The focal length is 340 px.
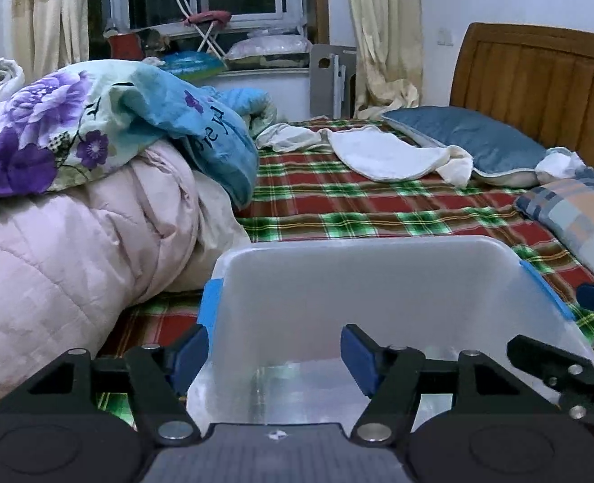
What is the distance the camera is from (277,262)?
11.21 inches

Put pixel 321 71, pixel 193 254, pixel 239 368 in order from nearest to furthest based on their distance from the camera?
pixel 239 368, pixel 193 254, pixel 321 71

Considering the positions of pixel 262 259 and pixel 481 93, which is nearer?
pixel 262 259

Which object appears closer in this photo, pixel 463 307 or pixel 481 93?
pixel 463 307

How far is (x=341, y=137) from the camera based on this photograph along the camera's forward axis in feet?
3.302

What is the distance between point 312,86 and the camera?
1871 millimetres

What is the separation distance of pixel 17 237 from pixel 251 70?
1874 millimetres

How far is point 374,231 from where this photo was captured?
0.576m

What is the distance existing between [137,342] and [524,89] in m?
1.392

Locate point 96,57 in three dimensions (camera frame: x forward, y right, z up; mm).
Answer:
(1572, -1214, 1165)

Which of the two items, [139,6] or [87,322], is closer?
[87,322]

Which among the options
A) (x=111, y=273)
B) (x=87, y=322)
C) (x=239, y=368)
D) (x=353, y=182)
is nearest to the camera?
(x=239, y=368)

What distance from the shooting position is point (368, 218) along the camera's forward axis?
621 mm

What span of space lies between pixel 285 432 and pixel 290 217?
56.7cm

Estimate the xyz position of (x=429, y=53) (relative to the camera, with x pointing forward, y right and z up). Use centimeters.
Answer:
(167.5, 81.0, 112.6)

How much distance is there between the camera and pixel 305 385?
0.315 metres

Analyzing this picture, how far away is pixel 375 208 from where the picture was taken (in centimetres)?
65.8

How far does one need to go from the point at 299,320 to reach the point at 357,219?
341 millimetres

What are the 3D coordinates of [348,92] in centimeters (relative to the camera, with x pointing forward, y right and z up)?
(186.6, 32.2, 89.9)

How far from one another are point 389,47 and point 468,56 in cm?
57.1

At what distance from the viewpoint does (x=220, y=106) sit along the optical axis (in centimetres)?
49.9

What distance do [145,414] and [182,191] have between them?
0.363 m

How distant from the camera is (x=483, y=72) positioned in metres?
1.157
